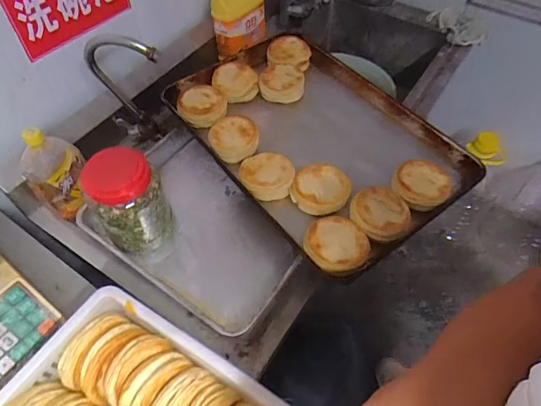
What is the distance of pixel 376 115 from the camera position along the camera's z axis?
0.926m

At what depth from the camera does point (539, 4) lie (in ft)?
4.100

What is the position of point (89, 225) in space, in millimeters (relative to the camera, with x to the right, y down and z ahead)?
(-359, 44, 799)

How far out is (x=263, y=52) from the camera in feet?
3.306

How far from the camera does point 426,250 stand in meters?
1.717

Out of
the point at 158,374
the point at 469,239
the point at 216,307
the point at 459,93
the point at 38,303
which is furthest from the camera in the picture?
the point at 469,239

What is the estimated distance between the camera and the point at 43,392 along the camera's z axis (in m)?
0.517

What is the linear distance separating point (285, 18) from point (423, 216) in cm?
75.4

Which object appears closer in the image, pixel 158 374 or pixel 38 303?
pixel 158 374

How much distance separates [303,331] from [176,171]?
0.563 metres

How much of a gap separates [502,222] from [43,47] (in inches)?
74.14

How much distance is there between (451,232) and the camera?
69.85 inches

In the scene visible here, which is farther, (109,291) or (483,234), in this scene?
(483,234)

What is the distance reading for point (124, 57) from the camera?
0.860 metres

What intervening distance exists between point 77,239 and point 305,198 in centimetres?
45.2

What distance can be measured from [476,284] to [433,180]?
1116 millimetres

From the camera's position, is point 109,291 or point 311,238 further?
point 311,238

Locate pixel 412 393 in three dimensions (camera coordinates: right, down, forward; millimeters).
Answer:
(126, 170, 359)

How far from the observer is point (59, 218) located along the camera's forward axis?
80.6 centimetres

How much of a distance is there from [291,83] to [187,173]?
1.040ft

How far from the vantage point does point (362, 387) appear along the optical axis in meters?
1.045

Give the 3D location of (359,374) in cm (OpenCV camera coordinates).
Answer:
(23.6, 45.6, 106.7)

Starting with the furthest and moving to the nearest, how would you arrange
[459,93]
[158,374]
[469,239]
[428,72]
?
[469,239] > [459,93] > [428,72] > [158,374]
